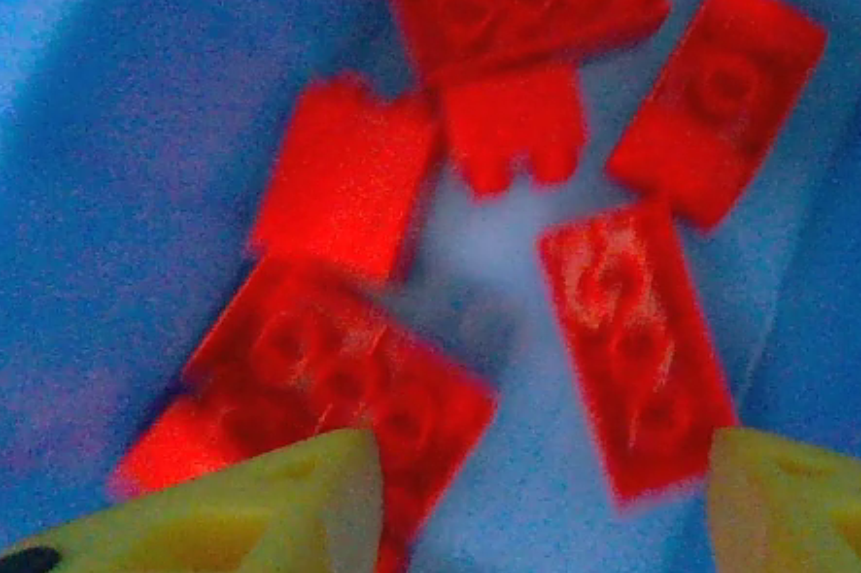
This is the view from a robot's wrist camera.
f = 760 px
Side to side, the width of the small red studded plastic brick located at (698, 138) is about 3.1 centimeters.
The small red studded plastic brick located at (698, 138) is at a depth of 18.2 centimeters.
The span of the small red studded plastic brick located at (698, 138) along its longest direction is 5.6 centimeters.
